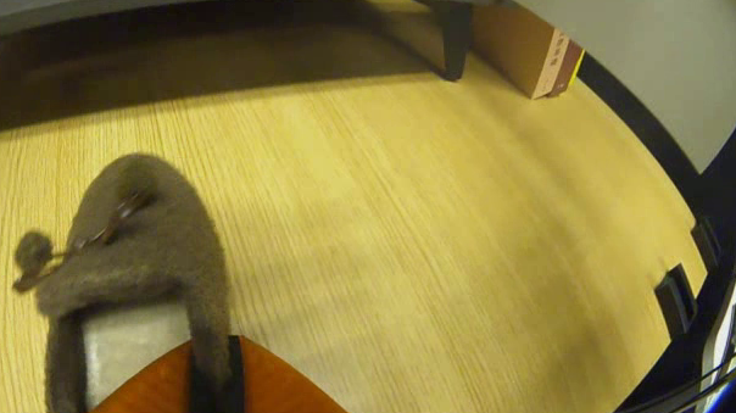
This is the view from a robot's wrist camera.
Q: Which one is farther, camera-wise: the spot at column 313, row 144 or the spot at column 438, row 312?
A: spot at column 313, row 144
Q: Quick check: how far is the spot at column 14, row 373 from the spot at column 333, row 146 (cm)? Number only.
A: 30.0
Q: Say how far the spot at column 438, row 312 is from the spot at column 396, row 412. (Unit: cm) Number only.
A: 7.9
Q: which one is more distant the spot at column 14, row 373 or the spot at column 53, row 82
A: spot at column 53, row 82
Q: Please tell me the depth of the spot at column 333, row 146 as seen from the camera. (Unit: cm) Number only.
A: 31.7
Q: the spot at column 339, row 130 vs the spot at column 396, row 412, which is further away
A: spot at column 339, row 130
